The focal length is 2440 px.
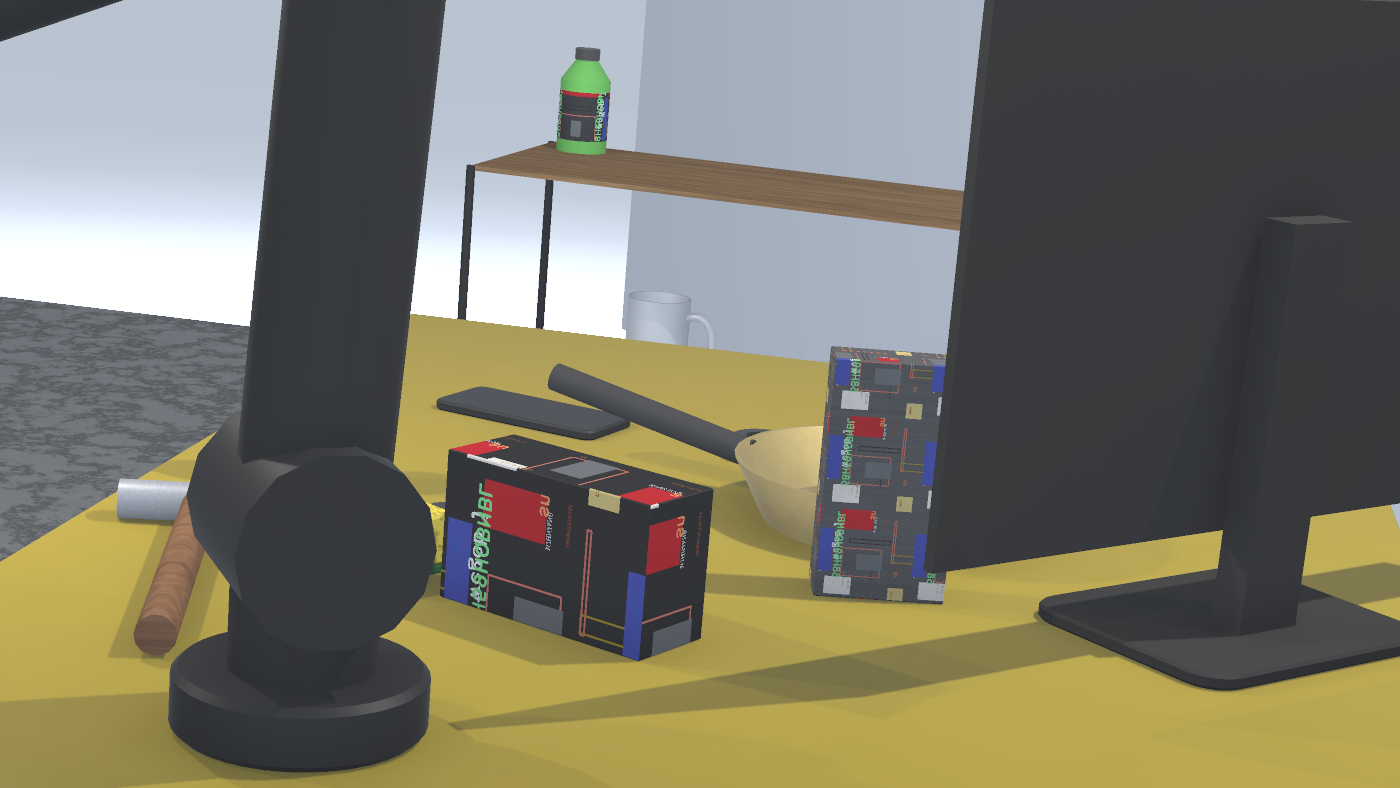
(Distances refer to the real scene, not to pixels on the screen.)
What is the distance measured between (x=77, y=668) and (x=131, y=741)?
0.115 m

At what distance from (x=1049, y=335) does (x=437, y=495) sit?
532mm

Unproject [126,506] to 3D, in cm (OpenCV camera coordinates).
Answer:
(-38.8, 7.6, 165.0)

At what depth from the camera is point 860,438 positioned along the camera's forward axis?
5.233ft

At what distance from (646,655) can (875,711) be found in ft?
0.483

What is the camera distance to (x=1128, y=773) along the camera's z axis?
135.0 centimetres

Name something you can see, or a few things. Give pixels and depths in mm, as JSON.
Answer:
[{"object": "phone", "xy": [533, 413], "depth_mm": 2015}, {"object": "box", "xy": [877, 476], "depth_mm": 1601}]

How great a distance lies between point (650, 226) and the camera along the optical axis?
22.279 ft

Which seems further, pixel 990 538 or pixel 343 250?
pixel 990 538

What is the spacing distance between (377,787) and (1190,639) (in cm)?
57.6

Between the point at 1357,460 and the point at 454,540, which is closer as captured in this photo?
the point at 454,540

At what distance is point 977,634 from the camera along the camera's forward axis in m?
1.568

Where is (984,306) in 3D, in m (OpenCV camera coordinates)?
(0.165, -0.051, 1.409)

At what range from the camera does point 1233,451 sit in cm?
157.2

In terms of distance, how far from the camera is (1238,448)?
156.6cm

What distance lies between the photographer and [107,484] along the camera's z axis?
196.73 inches

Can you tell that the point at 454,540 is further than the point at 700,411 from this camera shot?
No

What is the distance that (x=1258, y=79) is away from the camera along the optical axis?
4.933 ft
